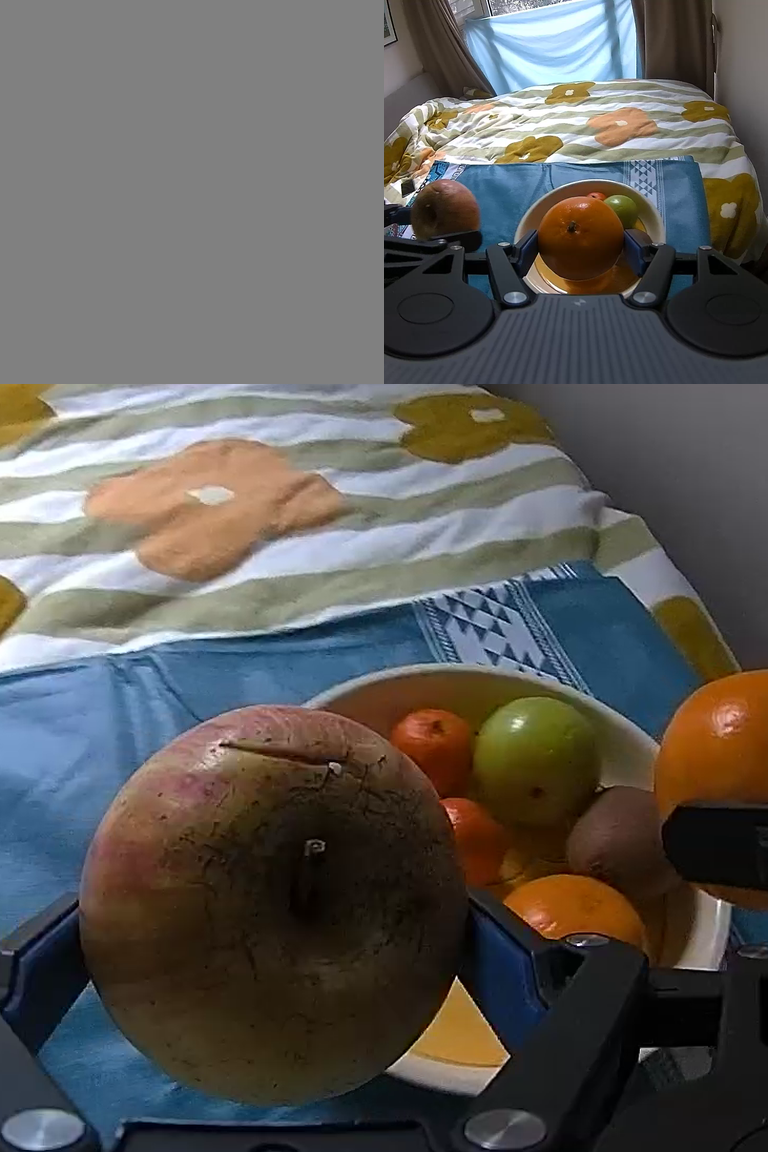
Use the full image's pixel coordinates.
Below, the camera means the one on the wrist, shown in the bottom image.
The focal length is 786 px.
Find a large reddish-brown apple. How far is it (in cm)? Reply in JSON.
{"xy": [274, 903], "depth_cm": 11.3}
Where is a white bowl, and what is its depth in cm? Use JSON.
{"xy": [704, 945], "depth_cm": 25.7}
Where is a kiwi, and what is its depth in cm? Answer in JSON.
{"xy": [620, 840], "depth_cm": 27.2}
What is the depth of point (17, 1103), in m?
0.07
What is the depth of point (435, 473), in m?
0.92
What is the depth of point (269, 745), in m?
0.12
